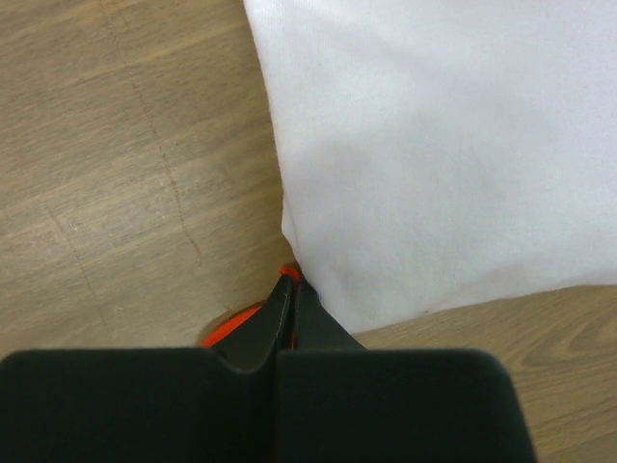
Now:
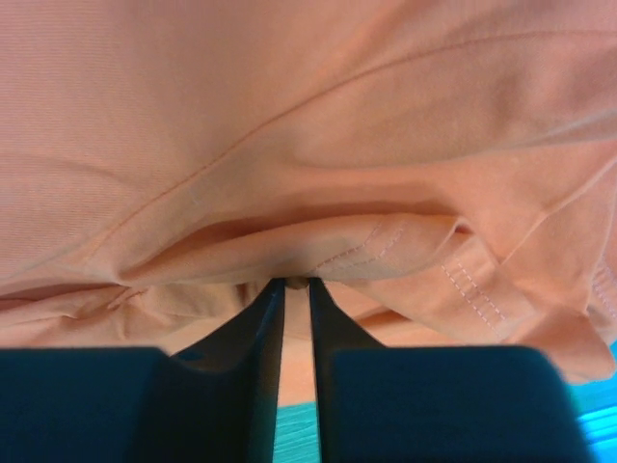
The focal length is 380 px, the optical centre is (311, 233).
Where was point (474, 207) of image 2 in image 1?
out of view
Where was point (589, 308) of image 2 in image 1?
out of view
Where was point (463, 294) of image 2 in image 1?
out of view
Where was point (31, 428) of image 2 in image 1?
on the gripper
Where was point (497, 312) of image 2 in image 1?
out of view
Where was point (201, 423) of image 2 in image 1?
on the gripper
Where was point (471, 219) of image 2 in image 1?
out of view
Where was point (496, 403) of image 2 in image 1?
on the gripper
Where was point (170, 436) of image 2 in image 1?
on the gripper
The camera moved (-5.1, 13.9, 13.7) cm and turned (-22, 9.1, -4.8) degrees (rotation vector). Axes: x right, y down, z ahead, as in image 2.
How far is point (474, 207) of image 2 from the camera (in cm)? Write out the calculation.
Match in image 1: out of view, so can't triangulate
Depth by eye ≈ 13.5 cm
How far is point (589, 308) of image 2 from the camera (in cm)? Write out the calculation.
Match in image 1: out of view, so can't triangulate
Depth by eye ≈ 17.4 cm
